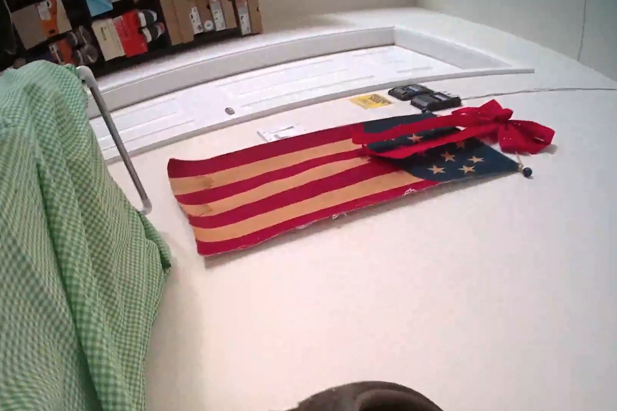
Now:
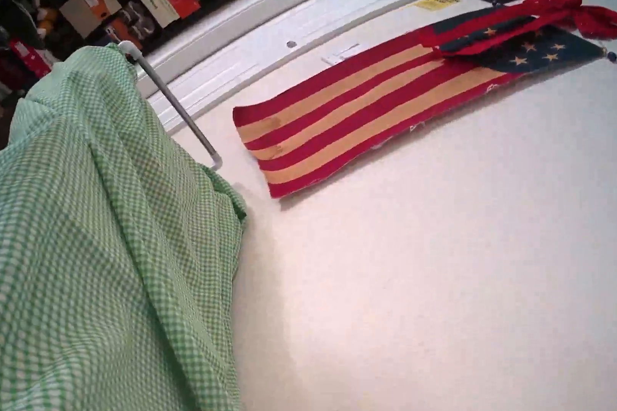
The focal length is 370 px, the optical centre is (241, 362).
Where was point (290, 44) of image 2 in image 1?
[229, 111]
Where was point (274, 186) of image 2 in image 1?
[201, 243]
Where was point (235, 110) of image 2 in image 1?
[171, 161]
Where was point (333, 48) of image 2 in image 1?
[269, 125]
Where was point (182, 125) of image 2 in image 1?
[115, 160]
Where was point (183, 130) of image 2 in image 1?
[116, 166]
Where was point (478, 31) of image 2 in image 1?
[404, 136]
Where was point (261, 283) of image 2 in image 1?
[180, 336]
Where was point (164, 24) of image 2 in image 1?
[108, 57]
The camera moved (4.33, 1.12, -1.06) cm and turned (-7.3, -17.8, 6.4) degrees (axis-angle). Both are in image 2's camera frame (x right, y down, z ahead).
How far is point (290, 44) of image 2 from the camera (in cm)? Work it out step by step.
Match in image 1: (229, 111)
Lens distortion: too large to triangulate
Estimated depth ~ 102.7 cm
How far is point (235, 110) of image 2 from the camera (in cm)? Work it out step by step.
Match in image 1: (171, 161)
Lens distortion: too large to triangulate
Estimated depth ~ 76.4 cm
